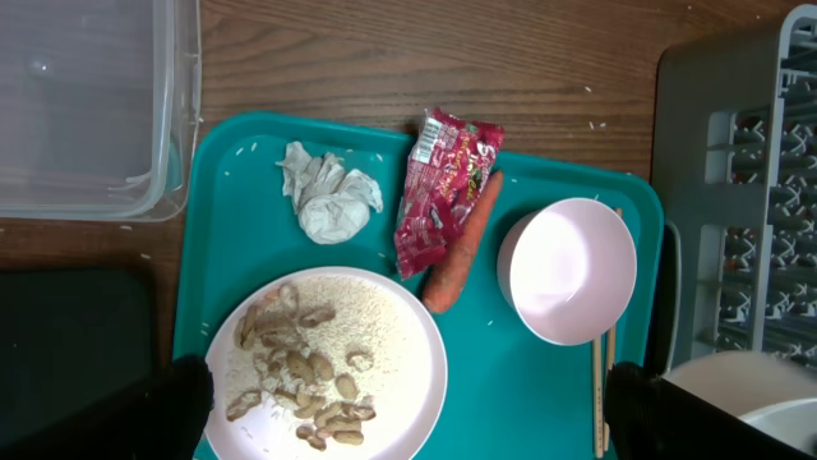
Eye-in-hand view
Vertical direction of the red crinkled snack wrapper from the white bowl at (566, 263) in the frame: up
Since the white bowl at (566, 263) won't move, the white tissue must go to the right in the image to meet it.
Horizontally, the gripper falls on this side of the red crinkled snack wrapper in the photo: left
